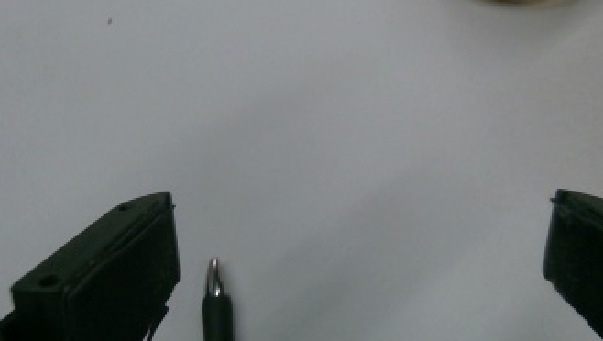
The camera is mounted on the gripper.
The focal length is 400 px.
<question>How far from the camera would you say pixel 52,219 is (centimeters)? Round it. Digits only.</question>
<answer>19</answer>
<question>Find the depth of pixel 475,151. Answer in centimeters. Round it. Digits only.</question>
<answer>19</answer>
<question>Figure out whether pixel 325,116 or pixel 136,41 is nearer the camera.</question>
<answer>pixel 325,116</answer>
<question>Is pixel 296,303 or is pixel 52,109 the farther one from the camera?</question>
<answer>pixel 52,109</answer>
